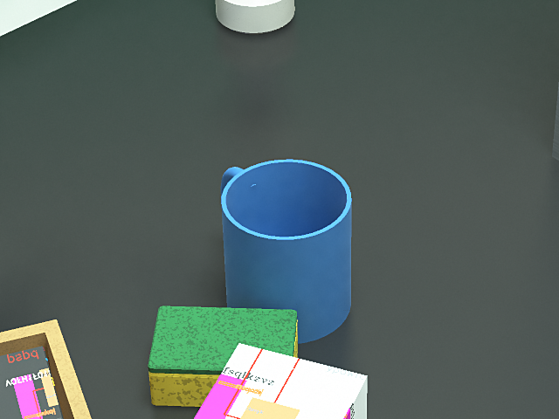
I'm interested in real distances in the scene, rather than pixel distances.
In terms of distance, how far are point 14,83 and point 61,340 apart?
0.42 meters

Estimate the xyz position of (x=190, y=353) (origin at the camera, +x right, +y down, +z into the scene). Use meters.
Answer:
(-0.058, 0.095, 1.146)

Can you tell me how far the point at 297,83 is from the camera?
1.45 meters

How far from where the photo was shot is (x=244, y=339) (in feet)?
3.79

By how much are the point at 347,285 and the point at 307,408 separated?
0.34 meters

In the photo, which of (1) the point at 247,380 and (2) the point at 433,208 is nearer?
(1) the point at 247,380

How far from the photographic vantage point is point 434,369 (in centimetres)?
118.1

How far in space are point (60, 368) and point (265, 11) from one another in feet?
1.67

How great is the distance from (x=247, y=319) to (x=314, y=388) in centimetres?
29.4

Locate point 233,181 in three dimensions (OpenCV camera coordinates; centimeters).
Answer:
(-3.2, -2.0, 119.6)

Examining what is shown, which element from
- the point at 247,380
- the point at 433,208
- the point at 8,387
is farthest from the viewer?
the point at 433,208

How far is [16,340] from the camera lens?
1105 mm

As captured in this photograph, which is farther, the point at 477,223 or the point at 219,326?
the point at 477,223

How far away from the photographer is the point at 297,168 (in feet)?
3.99

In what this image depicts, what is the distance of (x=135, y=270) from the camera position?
49.99 inches

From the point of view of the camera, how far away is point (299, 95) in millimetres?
1440

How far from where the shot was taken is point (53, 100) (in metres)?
1.44
